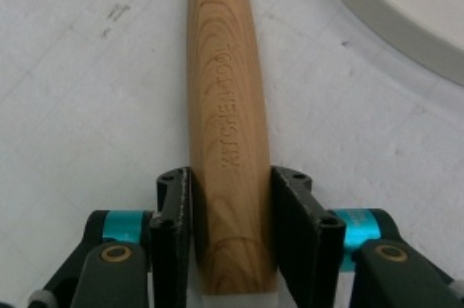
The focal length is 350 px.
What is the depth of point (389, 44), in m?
0.111
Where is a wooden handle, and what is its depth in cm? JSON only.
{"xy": [228, 129], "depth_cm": 9.3}
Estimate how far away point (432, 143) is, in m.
0.104
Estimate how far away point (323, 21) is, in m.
0.117
